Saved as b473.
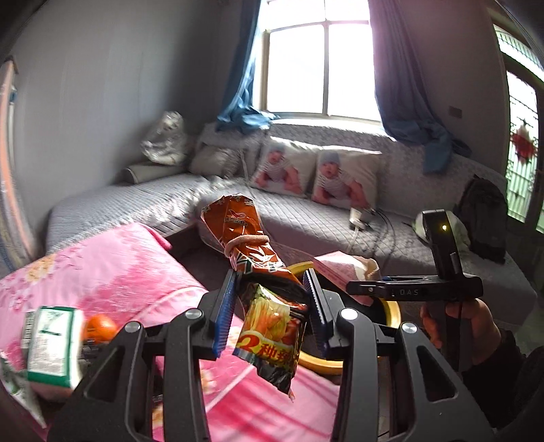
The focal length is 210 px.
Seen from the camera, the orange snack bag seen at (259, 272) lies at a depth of 0.11 m.
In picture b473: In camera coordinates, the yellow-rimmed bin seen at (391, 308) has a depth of 0.33 m.
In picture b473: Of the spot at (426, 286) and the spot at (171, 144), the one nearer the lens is the spot at (426, 286).
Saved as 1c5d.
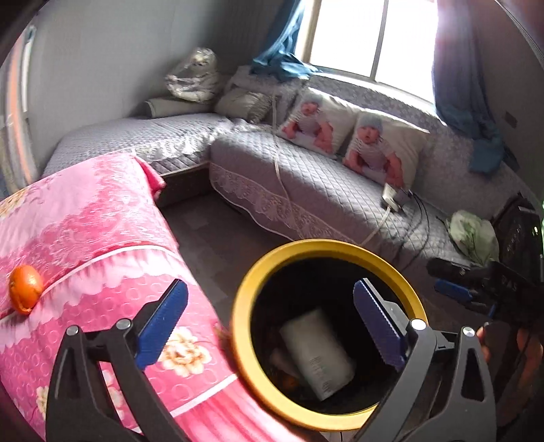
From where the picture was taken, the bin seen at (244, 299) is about 0.22 m away.
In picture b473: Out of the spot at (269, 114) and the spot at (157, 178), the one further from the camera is the spot at (269, 114).
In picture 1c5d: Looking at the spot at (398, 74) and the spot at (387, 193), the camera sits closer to the spot at (387, 193).
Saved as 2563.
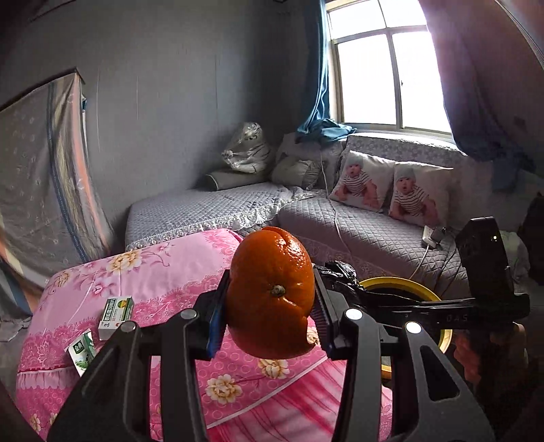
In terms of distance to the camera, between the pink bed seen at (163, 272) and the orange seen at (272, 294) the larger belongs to the pink bed.
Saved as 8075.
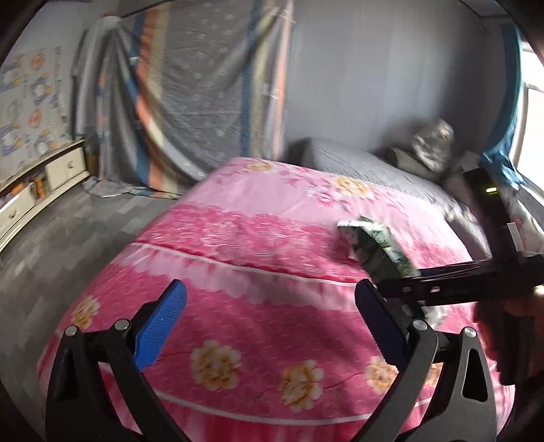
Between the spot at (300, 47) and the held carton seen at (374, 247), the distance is 1.86 m.
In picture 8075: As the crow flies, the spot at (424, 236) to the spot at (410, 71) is 1.92 m.
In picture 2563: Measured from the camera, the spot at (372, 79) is 1.53 m away.
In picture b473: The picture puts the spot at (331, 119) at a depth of 1.67 m.
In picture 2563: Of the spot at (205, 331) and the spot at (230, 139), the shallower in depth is the spot at (205, 331).
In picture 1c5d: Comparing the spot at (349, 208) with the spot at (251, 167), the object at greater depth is the spot at (251, 167).
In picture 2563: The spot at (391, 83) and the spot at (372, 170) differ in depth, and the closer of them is the spot at (372, 170).
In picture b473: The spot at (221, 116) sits 1.60 m from the camera.
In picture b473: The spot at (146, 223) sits 0.94 m from the camera.
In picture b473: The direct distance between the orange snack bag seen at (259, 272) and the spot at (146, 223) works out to 1.04 m.
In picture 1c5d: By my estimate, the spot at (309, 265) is 0.31 m from the camera.
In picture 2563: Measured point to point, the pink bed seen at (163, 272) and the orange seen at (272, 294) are 0.49 m apart.
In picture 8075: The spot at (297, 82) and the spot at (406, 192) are 1.26 m apart.
